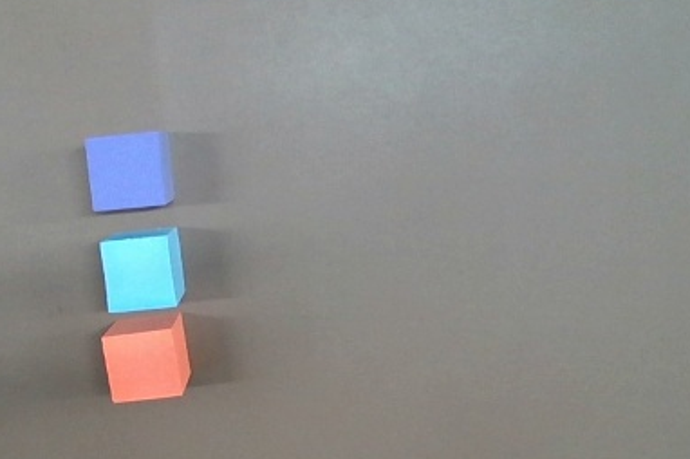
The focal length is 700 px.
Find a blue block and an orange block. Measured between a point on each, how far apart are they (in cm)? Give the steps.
Blue block: pixel (132, 176), depth ≈ 57.3 cm
Orange block: pixel (143, 347), depth ≈ 60.1 cm
Difference in the image plane ≈ 14.4 cm
Depth difference = 60.1 − 57.3 = 2.8 cm
Total distance = √(difference in the image plane² + depth difference²) = √(14.4² + 2.8²) = 14.7 cm
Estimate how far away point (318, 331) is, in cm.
65.3
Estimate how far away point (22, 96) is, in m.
0.626
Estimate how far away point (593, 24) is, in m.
0.590
